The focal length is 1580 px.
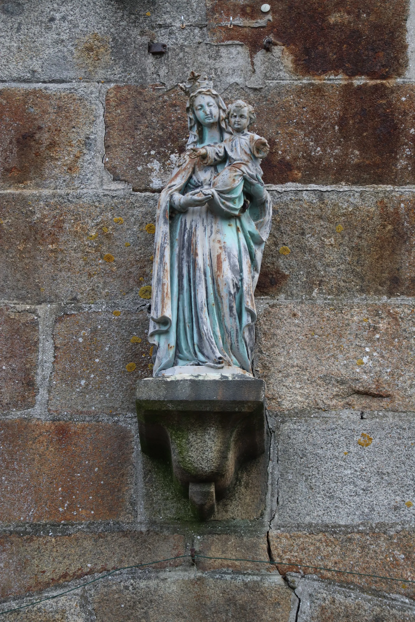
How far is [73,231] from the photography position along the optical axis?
8906mm

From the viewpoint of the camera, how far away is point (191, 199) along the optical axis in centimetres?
764

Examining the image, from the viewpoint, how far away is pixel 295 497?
7.57 metres

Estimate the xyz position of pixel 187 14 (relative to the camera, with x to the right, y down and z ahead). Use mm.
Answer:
(-125, -1839, 9781)

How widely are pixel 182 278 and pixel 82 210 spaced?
158 cm

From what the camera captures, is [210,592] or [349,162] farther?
[349,162]

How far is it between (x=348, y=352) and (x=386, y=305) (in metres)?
0.41

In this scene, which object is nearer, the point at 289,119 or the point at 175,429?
the point at 175,429

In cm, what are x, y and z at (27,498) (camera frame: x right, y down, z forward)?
(-87, 91, 766)

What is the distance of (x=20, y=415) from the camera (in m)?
8.07

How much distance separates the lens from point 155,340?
24.2 feet

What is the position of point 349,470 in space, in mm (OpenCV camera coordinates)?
(689, 778, 7672)

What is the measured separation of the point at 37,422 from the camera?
8023mm

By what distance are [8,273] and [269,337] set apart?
1.53 meters

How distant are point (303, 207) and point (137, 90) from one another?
133 cm

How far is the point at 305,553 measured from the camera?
7.30m

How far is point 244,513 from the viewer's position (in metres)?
7.48

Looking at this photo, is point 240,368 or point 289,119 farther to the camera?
point 289,119

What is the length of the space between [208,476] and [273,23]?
12.3ft

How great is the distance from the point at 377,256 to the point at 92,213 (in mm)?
1633

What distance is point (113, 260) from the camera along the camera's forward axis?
8.76m
